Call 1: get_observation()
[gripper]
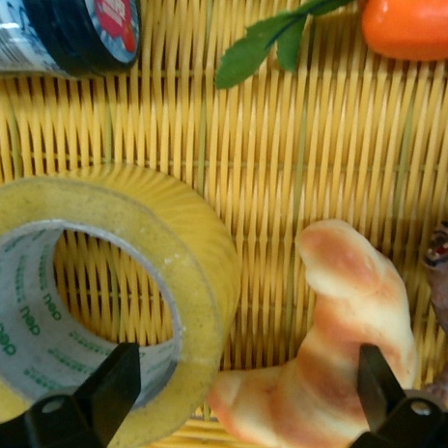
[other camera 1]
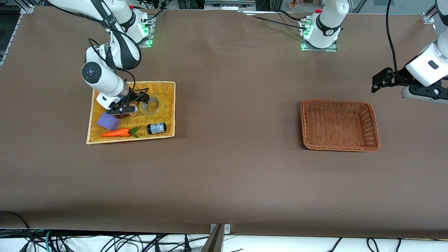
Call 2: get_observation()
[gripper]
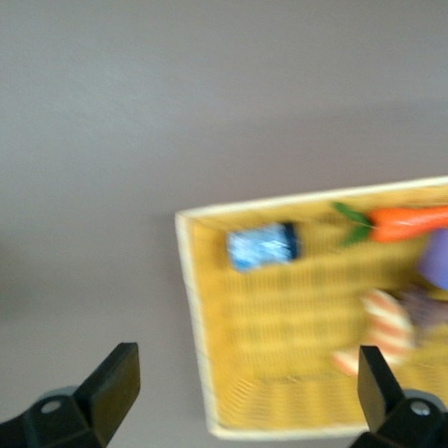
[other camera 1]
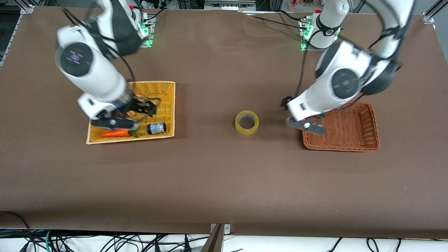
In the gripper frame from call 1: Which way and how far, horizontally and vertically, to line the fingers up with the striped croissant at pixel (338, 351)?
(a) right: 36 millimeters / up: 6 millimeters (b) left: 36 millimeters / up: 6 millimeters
(a)
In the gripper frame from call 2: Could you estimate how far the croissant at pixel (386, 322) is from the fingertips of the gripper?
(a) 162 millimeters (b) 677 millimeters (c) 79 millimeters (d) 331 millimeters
(d)
